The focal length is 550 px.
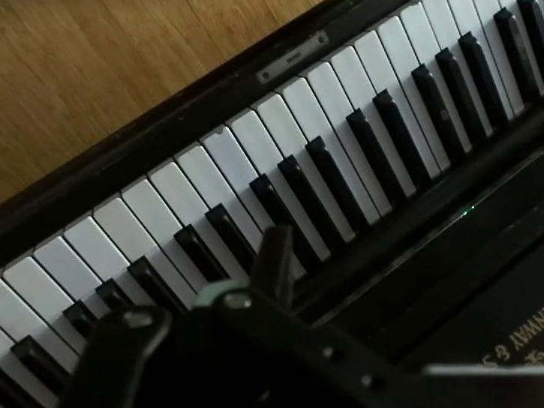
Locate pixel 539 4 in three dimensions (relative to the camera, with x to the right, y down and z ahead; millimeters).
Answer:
(235, -176, 459)

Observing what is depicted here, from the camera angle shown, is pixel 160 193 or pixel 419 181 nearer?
pixel 160 193

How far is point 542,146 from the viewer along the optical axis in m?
0.471

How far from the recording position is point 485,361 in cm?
38.6

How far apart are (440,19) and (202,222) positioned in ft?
0.845

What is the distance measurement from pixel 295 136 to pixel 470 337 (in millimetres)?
204

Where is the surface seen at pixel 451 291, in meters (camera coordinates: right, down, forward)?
(0.130, 0.063, 0.388)

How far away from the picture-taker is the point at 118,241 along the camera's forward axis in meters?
0.422

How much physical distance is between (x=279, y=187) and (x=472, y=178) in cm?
17.5

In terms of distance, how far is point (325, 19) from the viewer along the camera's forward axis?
1.514ft

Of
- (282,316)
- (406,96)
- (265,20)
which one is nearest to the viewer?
(282,316)

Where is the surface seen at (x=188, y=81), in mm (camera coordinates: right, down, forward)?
(-166, -250, 1135)

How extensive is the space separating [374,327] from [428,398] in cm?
33.4

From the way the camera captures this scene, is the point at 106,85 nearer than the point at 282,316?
No

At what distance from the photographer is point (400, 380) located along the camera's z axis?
3.37 inches

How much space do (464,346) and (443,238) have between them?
0.089m

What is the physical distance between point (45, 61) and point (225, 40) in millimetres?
336

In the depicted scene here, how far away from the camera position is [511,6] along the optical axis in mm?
459

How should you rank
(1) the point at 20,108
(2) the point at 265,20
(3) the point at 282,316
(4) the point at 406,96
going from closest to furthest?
1. (3) the point at 282,316
2. (4) the point at 406,96
3. (1) the point at 20,108
4. (2) the point at 265,20

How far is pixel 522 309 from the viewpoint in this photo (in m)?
0.394

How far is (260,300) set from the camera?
4.68 inches

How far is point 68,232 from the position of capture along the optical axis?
409 mm

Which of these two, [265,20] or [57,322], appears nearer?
[57,322]
